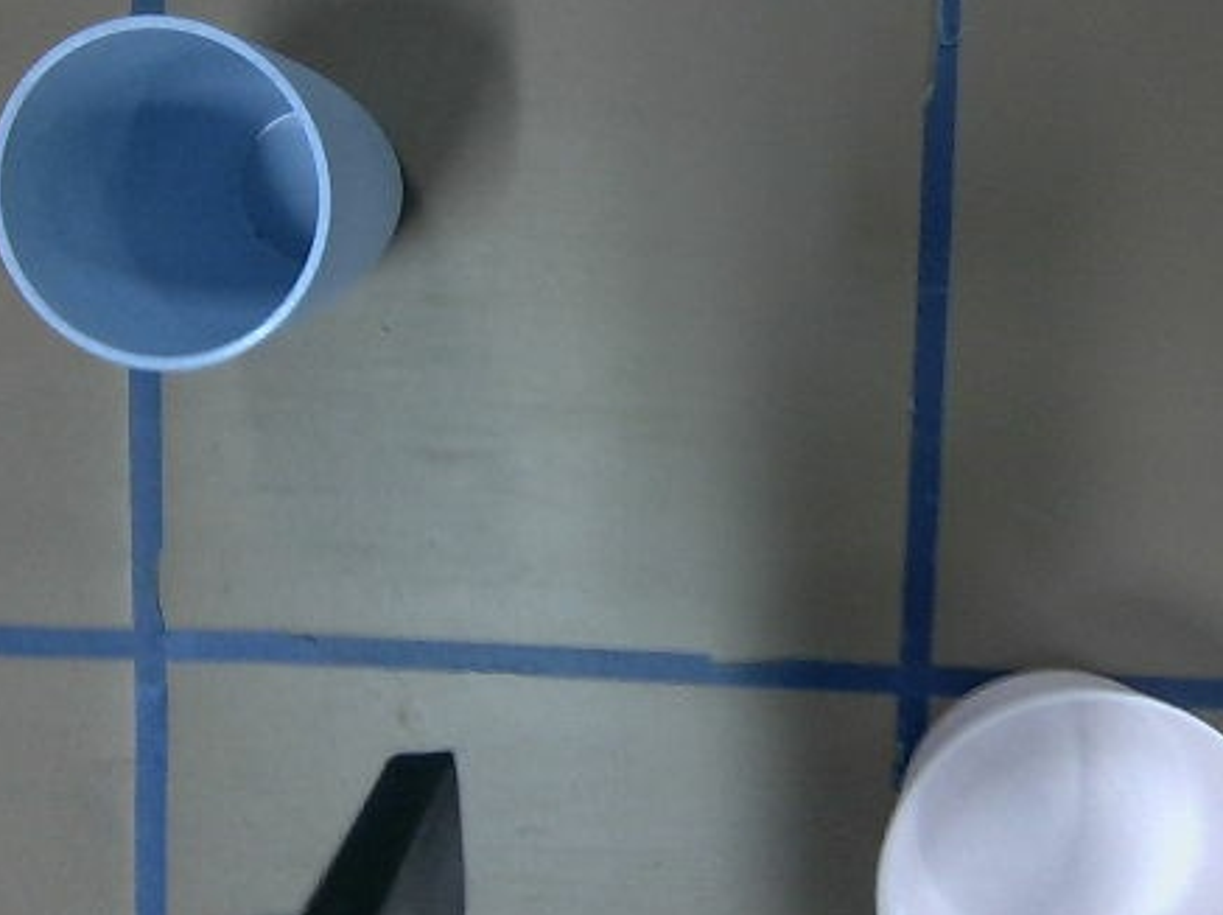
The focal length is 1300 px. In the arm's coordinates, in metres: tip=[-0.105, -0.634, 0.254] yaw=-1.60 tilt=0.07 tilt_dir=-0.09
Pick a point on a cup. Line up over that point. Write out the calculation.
Cup: pixel (188, 191)
Going straight down, the gripper lands at: (790, 457)
Gap right in the picture ≈ -0.173 m
Gap up in the picture ≈ 0.085 m
Picture right, in the arm's axes = (cos(yaw), sin(yaw)) = (cos(-1.60), sin(-1.60)) = (-0.029, -1.000)
Picture up, in the arm's axes = (-sin(yaw), cos(yaw)) = (1.000, -0.029)
Move = gap right × picture right + gap up × picture up = -0.173 × (-0.029, -1.000) + 0.085 × (1.000, -0.029) = (0.090, 0.171) m
New position = tip + move = (-0.105, -0.634) + (0.090, 0.171) = (-0.015, -0.463) m
Length of the move = √(0.090² + 0.171²) = 0.193 m
Lined up before the move (within 0.02 m)? 0.193 ≥ 0.02, so no
